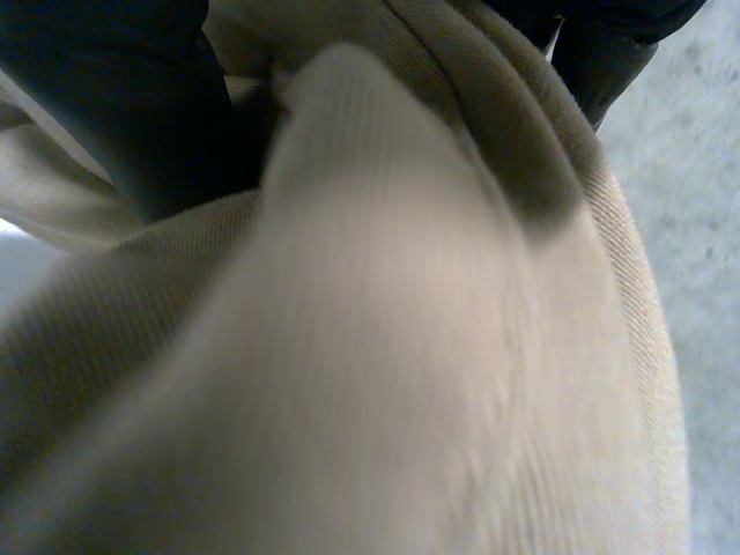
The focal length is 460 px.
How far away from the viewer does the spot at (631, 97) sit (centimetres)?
48.5 cm

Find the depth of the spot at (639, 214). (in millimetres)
485 mm

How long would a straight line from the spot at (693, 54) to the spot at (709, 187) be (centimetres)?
13.8 cm

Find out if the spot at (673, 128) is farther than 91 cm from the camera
no

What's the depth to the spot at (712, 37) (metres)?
0.457 m

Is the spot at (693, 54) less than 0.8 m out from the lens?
yes

